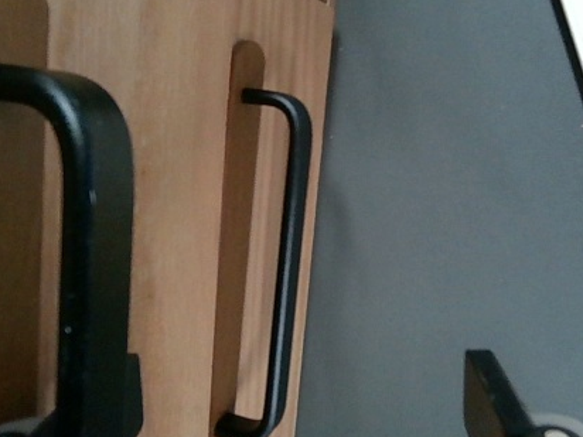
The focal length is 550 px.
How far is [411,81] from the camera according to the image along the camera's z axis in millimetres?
341

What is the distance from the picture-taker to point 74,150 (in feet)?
0.333

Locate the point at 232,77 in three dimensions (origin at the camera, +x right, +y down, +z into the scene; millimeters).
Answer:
(-25, -61, 233)

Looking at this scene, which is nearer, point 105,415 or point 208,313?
point 105,415

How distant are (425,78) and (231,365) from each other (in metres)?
0.207

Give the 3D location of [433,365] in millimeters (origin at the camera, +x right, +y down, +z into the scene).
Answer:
(95, 98, 367)

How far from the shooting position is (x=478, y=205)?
33.7cm

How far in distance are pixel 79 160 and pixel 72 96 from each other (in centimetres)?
1.4

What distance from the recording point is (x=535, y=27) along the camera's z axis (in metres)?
0.306

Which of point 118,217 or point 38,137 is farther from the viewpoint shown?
point 38,137

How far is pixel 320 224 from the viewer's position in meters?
0.383

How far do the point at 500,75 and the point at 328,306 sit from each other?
7.62 inches

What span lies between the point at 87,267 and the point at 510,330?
1.001 feet

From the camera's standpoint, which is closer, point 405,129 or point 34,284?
point 34,284

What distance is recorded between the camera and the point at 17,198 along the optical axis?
0.448 feet

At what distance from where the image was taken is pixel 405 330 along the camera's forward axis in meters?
0.371

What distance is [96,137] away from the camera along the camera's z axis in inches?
4.06
